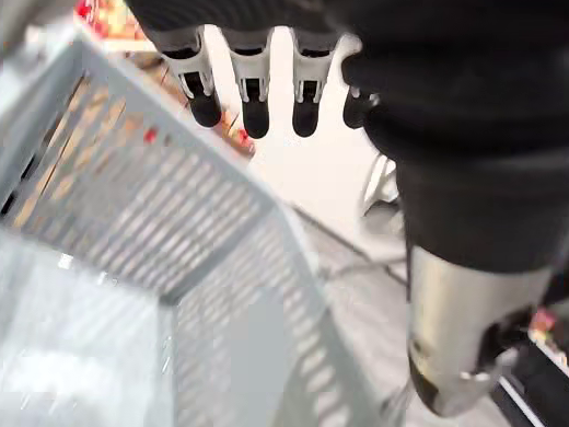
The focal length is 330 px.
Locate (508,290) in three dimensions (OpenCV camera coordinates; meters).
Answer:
(0.068, 0.023, 0.099)

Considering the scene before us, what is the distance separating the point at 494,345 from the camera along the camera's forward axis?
4.76 inches

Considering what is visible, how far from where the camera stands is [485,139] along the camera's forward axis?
0.205 feet

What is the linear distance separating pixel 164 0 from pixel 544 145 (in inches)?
3.50

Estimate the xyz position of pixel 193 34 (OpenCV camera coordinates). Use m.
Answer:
(-0.032, -0.063, 0.117)

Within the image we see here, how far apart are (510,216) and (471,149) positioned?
2.7 cm

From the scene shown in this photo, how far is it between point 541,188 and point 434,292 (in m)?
0.06

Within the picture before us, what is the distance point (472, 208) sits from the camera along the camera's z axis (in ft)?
0.27

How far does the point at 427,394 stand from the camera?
0.16 m

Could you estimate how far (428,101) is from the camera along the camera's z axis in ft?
0.20

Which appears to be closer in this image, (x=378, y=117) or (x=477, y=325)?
(x=378, y=117)

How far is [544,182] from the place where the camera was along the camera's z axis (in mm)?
63

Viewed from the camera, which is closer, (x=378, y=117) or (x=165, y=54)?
(x=378, y=117)

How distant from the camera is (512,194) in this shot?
68 millimetres

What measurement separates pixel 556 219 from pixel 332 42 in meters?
0.09

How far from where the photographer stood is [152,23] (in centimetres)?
9.0

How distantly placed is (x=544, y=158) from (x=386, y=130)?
3.0 centimetres

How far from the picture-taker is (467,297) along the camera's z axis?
10.5 cm

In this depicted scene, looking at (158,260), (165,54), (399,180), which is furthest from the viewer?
(158,260)

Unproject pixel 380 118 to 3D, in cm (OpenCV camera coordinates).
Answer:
(2.2, -2.2, 7.5)

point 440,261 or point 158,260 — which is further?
point 158,260

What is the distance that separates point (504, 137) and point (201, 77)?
129 mm

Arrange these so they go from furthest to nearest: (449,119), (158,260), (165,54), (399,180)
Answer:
(158,260), (165,54), (399,180), (449,119)
